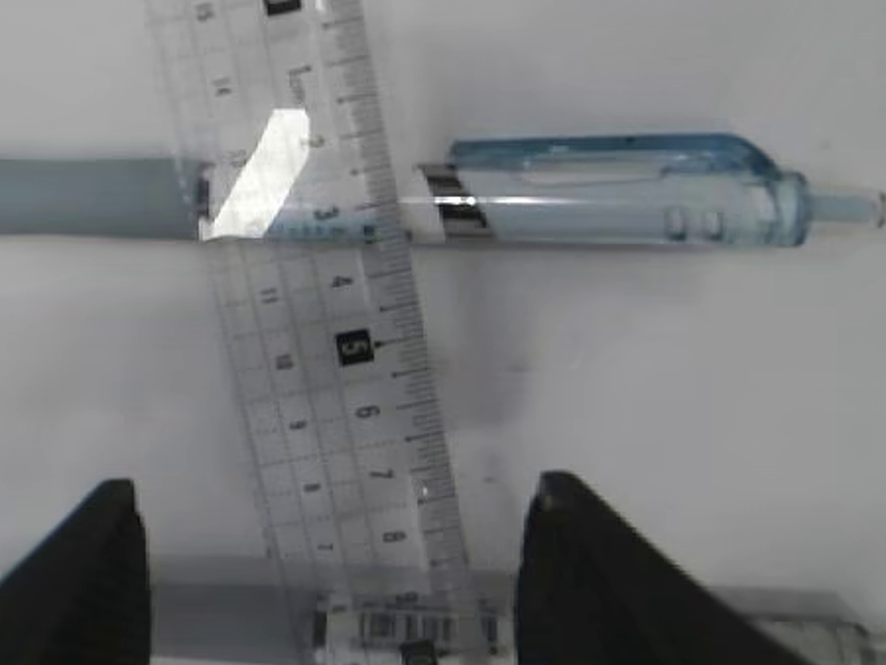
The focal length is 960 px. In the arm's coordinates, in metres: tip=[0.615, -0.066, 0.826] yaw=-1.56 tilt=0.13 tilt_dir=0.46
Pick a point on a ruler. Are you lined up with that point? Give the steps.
Ruler: pixel (343, 376)
Going straight down, the gripper lands at: (335, 410)
Gap right in the picture ≈ 0.001 m
Gap up in the picture ≈ 0.005 m
Picture right, in the arm's axes = (cos(yaw), sin(yaw)) = (cos(-1.56), sin(-1.56)) = (0.011, -1.000)
Picture up, in the arm's axes = (-sin(yaw), cos(yaw)) = (1.000, 0.011)
Move = gap right × picture right + gap up × picture up = 0.001 × (0.011, -1.000) + 0.005 × (1.000, 0.011) = (0.005, -0.001) m
Goal = tip + move = (0.615, -0.066) + (0.005, -0.001) = (0.620, -0.067) m
Distance to move = √(0.005² + (-0.001)²) = 0.005 m
Lined up (within 0.02 m)? 0.005 < 0.02, so yes
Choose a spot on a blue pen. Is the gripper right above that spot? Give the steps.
Blue pen: pixel (126, 199)
Going straight down, the gripper lands at: (335, 410)
Gap right in the picture ≈ -0.031 m
Gap up in the picture ≈ 0.032 m
Picture right, in the arm's axes = (cos(yaw), sin(yaw)) = (cos(-1.56), sin(-1.56)) = (0.011, -1.000)
Picture up, in the arm's axes = (-sin(yaw), cos(yaw)) = (1.000, 0.011)
Move = gap right × picture right + gap up × picture up = -0.031 × (0.011, -1.000) + 0.032 × (1.000, 0.011) = (0.032, 0.031) m
Goal = tip + move = (0.615, -0.066) + (0.032, 0.031) = (0.647, -0.035) m
Distance to move = √(0.032² + 0.031²) = 0.045 m
Lined up (within 0.02 m)? 0.045 ≥ 0.02, so no
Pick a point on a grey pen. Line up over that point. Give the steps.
Grey pen: pixel (272, 624)
Going straight down, the gripper lands at: (335, 410)
Gap right in the picture ≈ -0.009 m
Gap up in the picture ≈ -0.035 m
Picture right, in the arm's axes = (cos(yaw), sin(yaw)) = (cos(-1.56), sin(-1.56)) = (0.011, -1.000)
Picture up, in the arm's axes = (-sin(yaw), cos(yaw)) = (1.000, 0.011)
Move = gap right × picture right + gap up × picture up = -0.009 × (0.011, -1.000) + (-0.035) × (1.000, 0.011) = (-0.035, 0.009) m
Goal = tip + move = (0.615, -0.066) + (-0.035, 0.009) = (0.580, -0.057) m
Distance to move = √((-0.035)² + 0.009²) = 0.036 m
Already lined up (within 0.02 m)? 0.036 ≥ 0.02, so no
